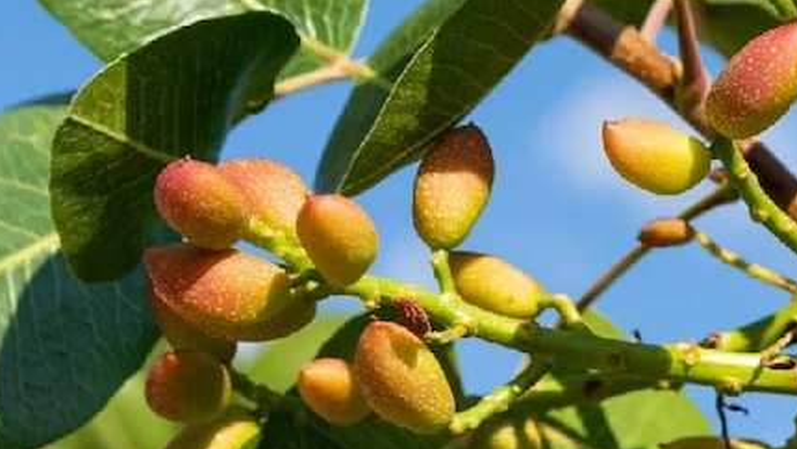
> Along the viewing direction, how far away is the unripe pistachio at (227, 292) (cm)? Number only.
32.9
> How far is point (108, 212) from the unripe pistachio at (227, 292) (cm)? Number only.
4.0
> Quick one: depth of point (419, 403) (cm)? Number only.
33.3
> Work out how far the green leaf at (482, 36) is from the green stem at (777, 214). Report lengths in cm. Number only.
4.3
